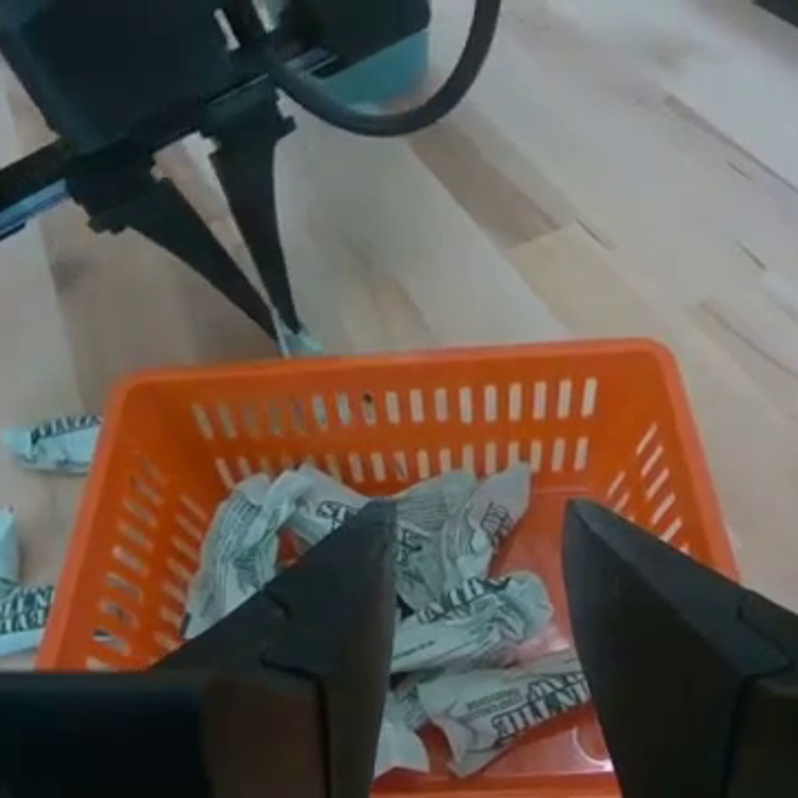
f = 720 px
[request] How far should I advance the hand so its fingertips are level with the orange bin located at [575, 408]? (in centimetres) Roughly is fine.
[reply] 10 centimetres ahead.
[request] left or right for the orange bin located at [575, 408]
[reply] I'm going with right.
